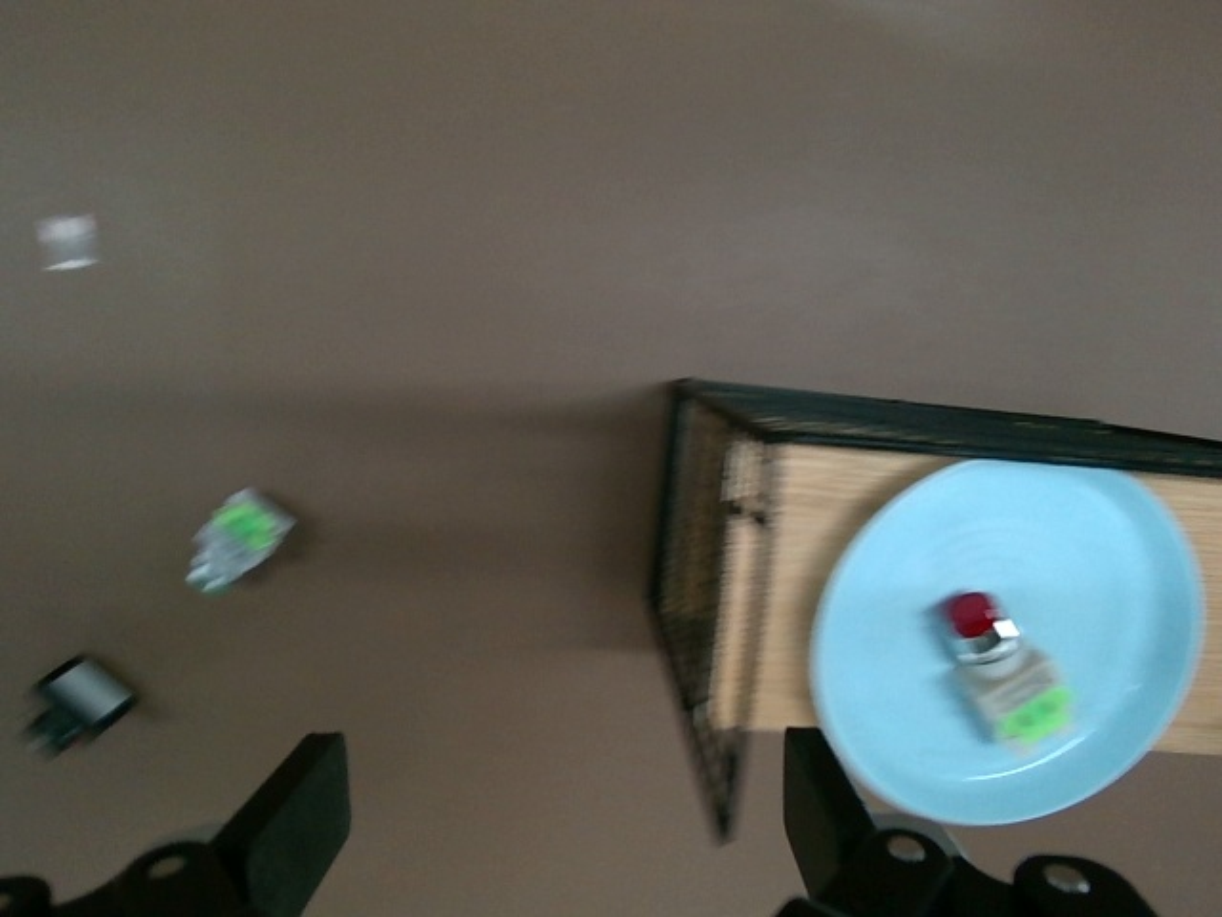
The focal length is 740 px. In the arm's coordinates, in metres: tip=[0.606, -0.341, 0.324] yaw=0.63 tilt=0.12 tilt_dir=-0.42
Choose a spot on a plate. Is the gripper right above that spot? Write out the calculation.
Plate: at (1108, 554)
Where the gripper would land: (569, 462)
Error right in the image ≈ 0.255 m
Error up in the image ≈ -0.022 m
Image right, in the arm's axes = (cos(yaw), sin(yaw)) = (cos(0.63), sin(0.63)) = (0.808, 0.589)
Image up, in the arm's axes = (-sin(yaw), cos(yaw)) = (-0.589, 0.808)
Move = error right × image right + error up × image up = 0.255 × (0.808, 0.589) + (-0.022) × (-0.589, 0.808) = (0.219, 0.132) m
New position = tip + move = (0.606, -0.341) + (0.219, 0.132) = (0.825, -0.209) m
Distance to move = √(0.219² + 0.132²) = 0.256 m
Lined up (within 0.02 m)? 0.256 ≥ 0.02, so no
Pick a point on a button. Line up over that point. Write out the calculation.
Button: at (997, 660)
Where the gripper would land: (569, 462)
Error right in the image ≈ 0.201 m
Error up in the image ≈ -0.069 m
Image right, in the arm's axes = (cos(yaw), sin(yaw)) = (cos(0.63), sin(0.63)) = (0.808, 0.589)
Image up, in the arm's axes = (-sin(yaw), cos(yaw)) = (-0.589, 0.808)
Move = error right × image right + error up × image up = 0.201 × (0.808, 0.589) + (-0.069) × (-0.589, 0.808) = (0.203, 0.063) m
New position = tip + move = (0.606, -0.341) + (0.203, 0.063) = (0.809, -0.278) m
Distance to move = √(0.203² + 0.063²) = 0.213 m
Lined up before moving (within 0.02 m)? 0.213 ≥ 0.02, so no
